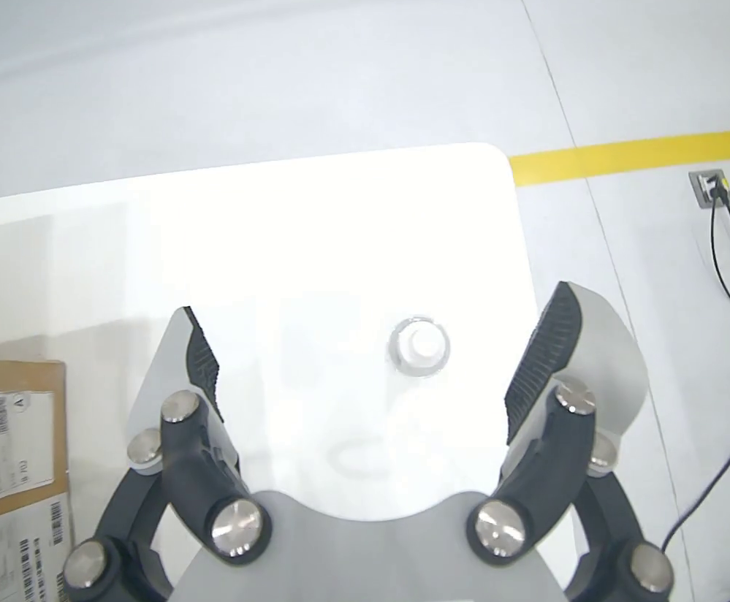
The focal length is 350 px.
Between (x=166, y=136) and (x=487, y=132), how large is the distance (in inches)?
37.57

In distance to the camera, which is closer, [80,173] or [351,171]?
[351,171]

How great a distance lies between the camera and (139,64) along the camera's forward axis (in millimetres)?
1087

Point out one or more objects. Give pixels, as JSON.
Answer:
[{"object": "small clear bottle", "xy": [419, 344]}]

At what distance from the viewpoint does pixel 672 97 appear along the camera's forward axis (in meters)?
0.945

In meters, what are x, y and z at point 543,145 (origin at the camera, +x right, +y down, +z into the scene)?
(0.518, -0.445, 0.954)

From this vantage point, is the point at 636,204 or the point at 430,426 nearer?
the point at 430,426

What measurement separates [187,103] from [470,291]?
1.143m

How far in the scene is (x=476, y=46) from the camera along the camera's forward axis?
1008mm

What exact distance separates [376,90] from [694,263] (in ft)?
3.366

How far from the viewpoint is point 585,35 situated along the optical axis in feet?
3.239

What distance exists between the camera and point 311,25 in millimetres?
1058

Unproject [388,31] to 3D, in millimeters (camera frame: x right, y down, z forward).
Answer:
(70, -854, 1036)

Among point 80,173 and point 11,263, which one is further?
point 80,173

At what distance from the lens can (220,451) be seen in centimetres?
7.8

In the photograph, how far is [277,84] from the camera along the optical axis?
3.398 ft

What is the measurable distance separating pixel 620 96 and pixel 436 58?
0.584 meters

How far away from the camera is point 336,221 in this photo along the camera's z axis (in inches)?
12.79
